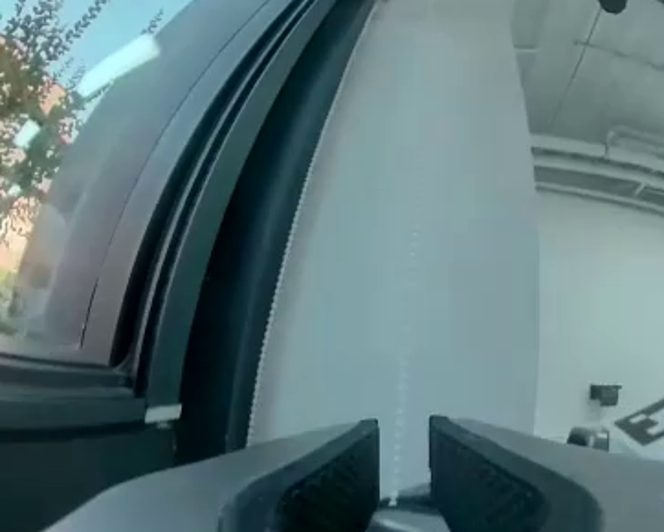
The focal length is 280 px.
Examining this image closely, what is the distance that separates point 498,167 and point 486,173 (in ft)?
0.04

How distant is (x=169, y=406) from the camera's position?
0.19 meters

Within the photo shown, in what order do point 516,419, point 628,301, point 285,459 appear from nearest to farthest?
point 285,459
point 516,419
point 628,301

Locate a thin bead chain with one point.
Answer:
(400, 413)

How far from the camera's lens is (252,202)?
256mm

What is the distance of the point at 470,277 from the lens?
0.20 m

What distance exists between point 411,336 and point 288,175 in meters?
0.18

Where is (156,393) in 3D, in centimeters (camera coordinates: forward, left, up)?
(17.8, 12.8, -8.6)

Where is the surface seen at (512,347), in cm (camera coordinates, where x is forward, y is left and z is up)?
(17.3, -13.4, -6.2)

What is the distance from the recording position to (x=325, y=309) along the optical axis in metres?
0.24

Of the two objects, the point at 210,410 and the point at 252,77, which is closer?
the point at 210,410

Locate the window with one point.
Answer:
(11,136)

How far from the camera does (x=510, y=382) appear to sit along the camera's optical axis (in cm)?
16.5

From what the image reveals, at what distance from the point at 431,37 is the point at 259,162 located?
1.023ft

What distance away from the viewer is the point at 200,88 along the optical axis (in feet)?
0.85

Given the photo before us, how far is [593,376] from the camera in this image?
114.9cm

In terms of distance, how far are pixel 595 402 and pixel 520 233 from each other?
1.90 meters

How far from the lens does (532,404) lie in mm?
153

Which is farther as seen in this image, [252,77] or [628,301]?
[628,301]
